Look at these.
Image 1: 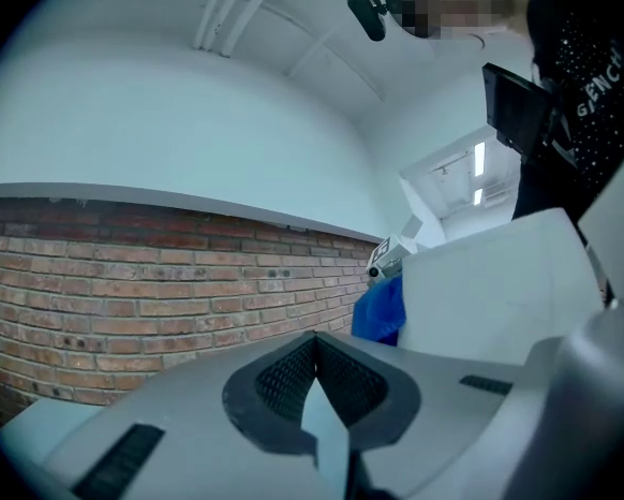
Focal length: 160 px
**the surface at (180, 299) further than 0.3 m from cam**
yes

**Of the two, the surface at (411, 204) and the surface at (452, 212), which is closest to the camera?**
the surface at (411, 204)

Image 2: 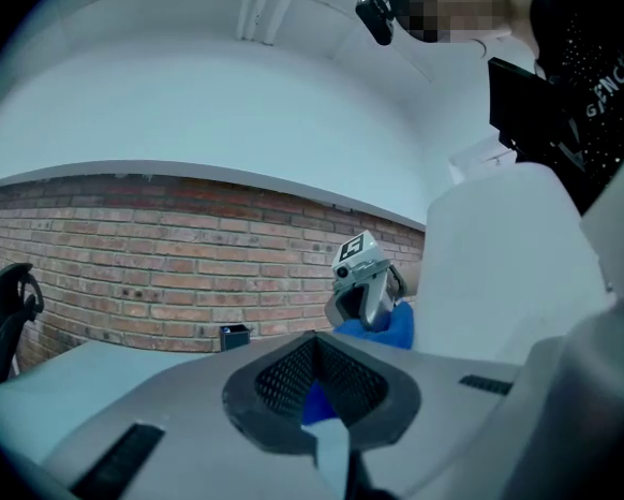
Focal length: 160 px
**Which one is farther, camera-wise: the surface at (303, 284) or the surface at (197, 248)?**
the surface at (303, 284)

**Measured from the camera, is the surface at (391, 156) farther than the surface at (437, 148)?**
no

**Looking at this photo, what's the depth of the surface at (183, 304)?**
~0.51 m

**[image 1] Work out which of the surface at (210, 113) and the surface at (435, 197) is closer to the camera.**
the surface at (210, 113)

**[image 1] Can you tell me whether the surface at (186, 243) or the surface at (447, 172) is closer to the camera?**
the surface at (186, 243)

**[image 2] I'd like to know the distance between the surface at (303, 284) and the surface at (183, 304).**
~0.51 m

